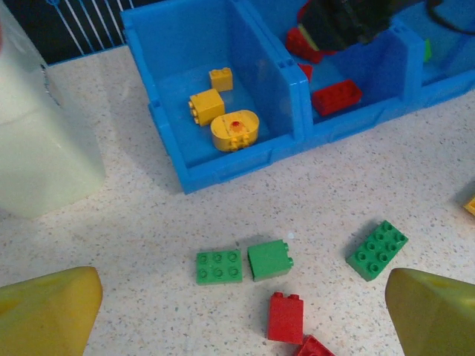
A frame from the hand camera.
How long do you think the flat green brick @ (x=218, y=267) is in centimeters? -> About 4.8 cm, I think.
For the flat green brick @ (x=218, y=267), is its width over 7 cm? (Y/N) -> N
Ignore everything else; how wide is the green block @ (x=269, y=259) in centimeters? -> I'd say 4.1 cm.
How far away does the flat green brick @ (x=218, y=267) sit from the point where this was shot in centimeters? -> Roughly 30.7 cm from the viewpoint.
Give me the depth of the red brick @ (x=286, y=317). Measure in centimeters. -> Looks like 27.2 cm.
